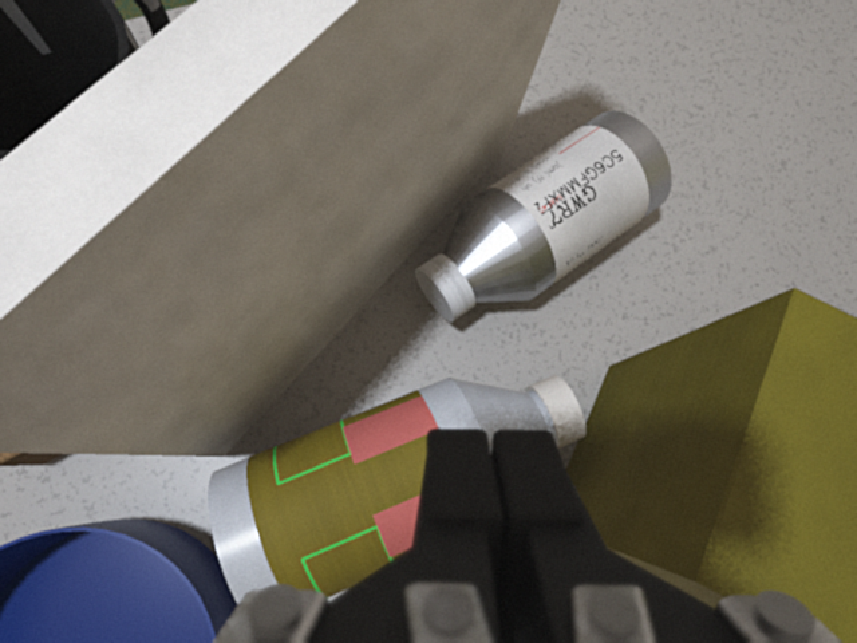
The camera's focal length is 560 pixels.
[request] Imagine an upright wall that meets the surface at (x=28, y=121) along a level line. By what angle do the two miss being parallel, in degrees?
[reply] 5
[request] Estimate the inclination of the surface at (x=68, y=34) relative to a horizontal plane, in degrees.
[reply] 87
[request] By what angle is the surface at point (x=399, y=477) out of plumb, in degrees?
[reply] 87
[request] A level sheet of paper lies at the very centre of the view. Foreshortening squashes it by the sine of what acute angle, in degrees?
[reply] 75
